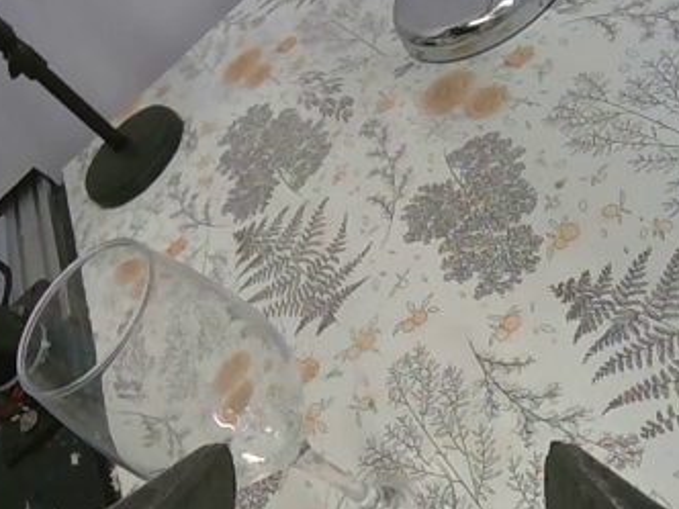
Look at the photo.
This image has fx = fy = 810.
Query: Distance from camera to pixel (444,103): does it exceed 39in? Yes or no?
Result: No.
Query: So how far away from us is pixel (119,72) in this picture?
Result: Around 0.916m.
